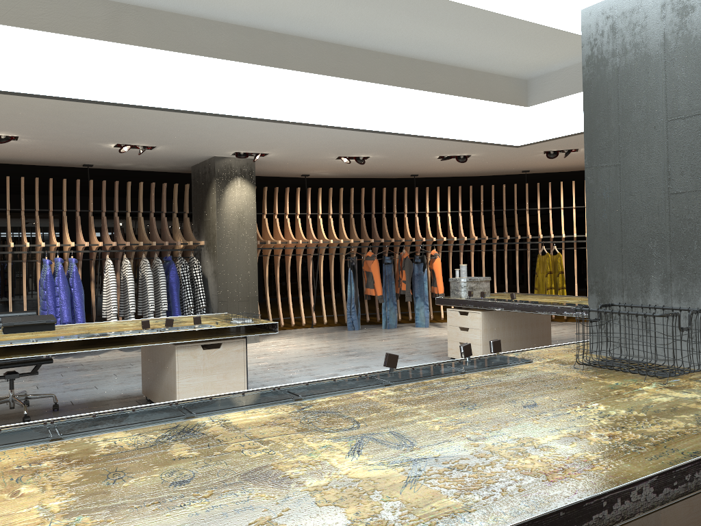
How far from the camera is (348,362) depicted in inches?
286

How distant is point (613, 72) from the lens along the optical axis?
3.02m

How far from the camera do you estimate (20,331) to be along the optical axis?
4.63m

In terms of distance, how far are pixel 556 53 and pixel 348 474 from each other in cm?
401

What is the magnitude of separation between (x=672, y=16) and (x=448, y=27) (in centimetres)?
154

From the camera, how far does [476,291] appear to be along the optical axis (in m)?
7.21

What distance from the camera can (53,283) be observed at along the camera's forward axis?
8.07 meters

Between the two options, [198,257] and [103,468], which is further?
[198,257]

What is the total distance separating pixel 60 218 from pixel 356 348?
10.3 metres

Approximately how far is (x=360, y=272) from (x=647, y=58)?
654 inches

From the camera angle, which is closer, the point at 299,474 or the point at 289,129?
the point at 299,474

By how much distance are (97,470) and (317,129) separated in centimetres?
593

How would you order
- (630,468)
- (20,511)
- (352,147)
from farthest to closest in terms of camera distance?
1. (352,147)
2. (630,468)
3. (20,511)

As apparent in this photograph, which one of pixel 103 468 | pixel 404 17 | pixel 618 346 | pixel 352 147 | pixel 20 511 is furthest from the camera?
pixel 352 147

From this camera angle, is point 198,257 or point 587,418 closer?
point 587,418

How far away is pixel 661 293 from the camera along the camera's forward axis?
2.82 meters

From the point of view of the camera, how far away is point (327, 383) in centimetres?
251

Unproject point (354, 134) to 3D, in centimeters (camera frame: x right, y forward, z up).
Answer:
(5, 752, 146)

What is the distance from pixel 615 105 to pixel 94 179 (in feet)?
36.4

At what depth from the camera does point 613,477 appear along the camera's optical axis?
4.72 feet

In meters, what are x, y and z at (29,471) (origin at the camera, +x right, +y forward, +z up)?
(-0.83, 1.57, -0.57)

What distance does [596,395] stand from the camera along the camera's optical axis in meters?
2.25

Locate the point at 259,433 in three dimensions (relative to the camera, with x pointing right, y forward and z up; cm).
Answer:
(-28, 186, -56)
